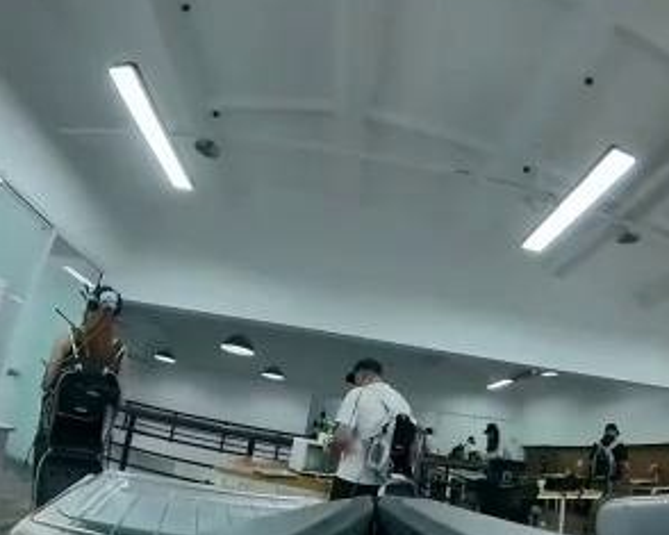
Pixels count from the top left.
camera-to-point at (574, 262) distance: 3.7 m
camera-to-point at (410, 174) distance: 3.4 m
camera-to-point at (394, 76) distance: 2.7 m
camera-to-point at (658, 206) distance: 2.7 m
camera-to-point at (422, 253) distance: 3.9 m
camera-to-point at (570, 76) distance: 2.2 m
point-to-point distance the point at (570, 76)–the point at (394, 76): 1.4 m
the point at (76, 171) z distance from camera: 3.0 m
